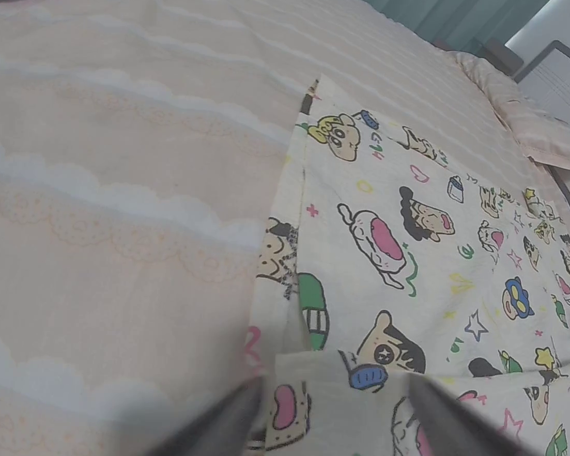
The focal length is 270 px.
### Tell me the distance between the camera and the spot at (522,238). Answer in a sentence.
From the look of it, the spot at (522,238) is 231 millimetres from the camera.

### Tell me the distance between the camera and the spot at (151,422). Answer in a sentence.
From the look of it, the spot at (151,422) is 72 millimetres from the camera.

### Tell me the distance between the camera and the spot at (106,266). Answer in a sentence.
From the look of it, the spot at (106,266) is 95 millimetres from the camera.

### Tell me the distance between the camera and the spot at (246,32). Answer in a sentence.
From the look of it, the spot at (246,32) is 239 millimetres from the camera.

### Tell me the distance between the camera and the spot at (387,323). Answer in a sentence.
From the look of it, the spot at (387,323) is 119 millimetres from the camera.

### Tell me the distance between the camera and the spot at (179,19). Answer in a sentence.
From the look of it, the spot at (179,19) is 213 millimetres from the camera.

